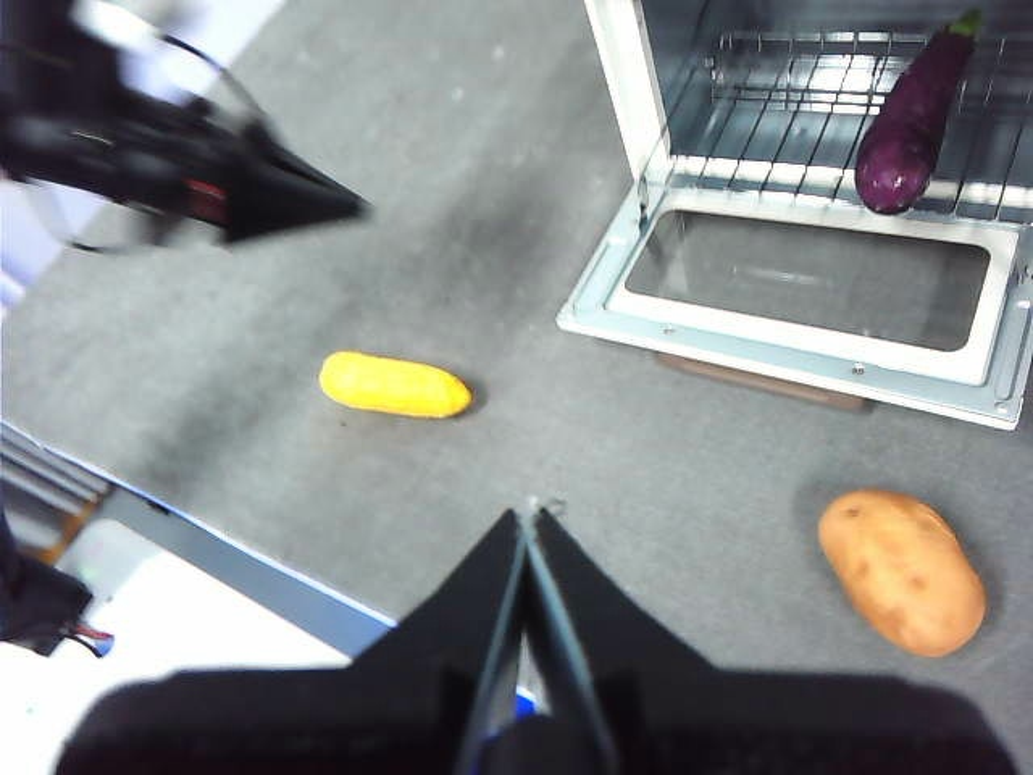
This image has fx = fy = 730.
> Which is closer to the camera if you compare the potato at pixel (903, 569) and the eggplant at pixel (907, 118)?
potato
